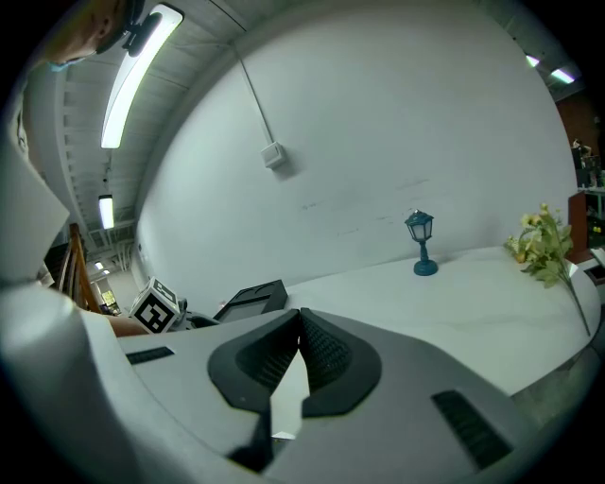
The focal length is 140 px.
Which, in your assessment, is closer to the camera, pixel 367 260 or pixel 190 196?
pixel 367 260

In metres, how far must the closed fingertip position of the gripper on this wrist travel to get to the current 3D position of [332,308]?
0.338

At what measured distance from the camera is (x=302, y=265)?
0.662 meters

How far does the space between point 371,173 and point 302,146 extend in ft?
1.001

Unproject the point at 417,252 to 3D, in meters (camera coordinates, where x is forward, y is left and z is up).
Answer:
(0.473, -0.447, -0.052)

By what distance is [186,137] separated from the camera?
793 mm

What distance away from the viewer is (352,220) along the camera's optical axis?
542mm

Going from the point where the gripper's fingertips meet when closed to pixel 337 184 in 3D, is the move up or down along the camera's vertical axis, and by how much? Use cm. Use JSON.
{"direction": "up", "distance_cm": 26.8}

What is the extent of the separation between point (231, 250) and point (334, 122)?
0.854 m

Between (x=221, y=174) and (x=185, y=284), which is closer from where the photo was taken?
(x=221, y=174)

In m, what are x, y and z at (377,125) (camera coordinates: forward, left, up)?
(0.419, -0.281, 0.434)

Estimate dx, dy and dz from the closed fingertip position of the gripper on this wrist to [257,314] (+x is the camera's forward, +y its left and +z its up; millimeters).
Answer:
(276, 128, -167)

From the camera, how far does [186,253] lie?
106.2cm

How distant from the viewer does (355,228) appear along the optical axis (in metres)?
0.543

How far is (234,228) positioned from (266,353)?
2.636 ft

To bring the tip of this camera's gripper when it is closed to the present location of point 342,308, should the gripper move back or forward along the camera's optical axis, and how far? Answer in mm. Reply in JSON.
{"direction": "forward", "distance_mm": 271}

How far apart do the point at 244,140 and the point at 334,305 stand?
851mm

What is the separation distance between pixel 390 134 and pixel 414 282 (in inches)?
20.50

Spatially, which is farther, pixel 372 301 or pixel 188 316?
pixel 372 301

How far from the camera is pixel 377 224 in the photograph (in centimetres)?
51.0

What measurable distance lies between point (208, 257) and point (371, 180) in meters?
1.107

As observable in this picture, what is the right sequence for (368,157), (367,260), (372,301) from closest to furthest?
(372,301), (368,157), (367,260)

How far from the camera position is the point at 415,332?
20.7 cm

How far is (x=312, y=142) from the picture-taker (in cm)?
52.1

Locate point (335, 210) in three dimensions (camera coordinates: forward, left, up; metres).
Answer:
(0.556, -0.126, 0.117)

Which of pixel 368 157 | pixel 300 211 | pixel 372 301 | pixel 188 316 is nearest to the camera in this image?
pixel 188 316

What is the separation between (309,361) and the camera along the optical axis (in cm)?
8.0
